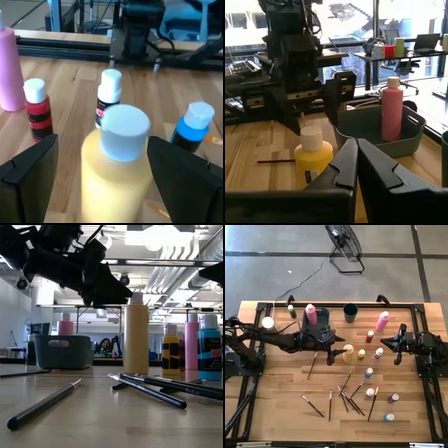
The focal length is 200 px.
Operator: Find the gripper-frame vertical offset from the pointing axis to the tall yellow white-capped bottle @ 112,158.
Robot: Down 1.0 cm.
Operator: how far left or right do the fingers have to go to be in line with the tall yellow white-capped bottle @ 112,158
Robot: Right 0.6 cm.
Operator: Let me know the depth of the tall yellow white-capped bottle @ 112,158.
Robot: 11.8 cm.
